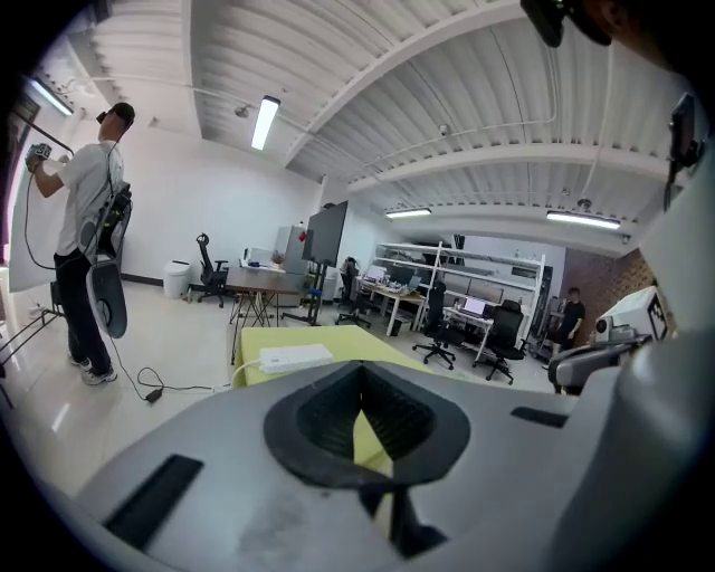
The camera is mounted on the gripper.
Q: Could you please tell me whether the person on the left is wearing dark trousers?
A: Yes, they are.
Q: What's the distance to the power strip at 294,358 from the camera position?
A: 0.46 meters
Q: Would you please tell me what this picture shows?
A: It is a wide fisheye view of a bright office or workshop with desks, black office chairs, shelves and a large screen, where a person in a white shirt stands on the left wearing equipment on their back, with part of a grey device in the foreground.
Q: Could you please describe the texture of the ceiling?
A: The ceiling is white and corrugated, with ridges running across it.
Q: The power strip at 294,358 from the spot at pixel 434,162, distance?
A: 2.79 meters
